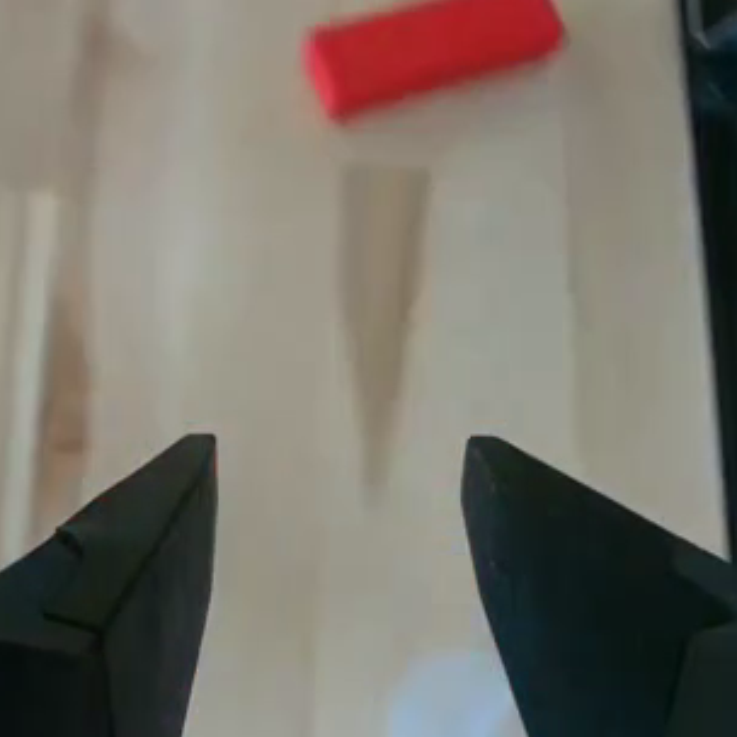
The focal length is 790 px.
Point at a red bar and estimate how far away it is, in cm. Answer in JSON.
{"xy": [381, 56], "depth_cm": 26.9}
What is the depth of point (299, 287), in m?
0.26
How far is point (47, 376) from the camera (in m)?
0.25
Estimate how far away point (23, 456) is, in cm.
24.0
